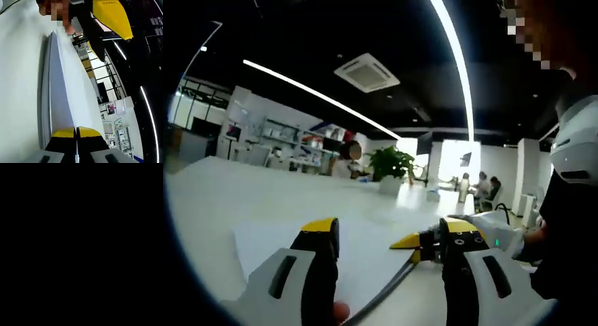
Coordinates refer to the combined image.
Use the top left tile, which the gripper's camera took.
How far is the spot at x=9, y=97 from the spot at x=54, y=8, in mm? About 139 mm
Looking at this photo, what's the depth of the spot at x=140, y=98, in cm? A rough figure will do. About 404 cm
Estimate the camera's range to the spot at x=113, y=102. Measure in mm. About 2976 mm
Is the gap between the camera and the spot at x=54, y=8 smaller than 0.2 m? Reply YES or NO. YES
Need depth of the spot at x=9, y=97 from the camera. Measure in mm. About 66 mm
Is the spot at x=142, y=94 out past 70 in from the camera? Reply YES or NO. YES
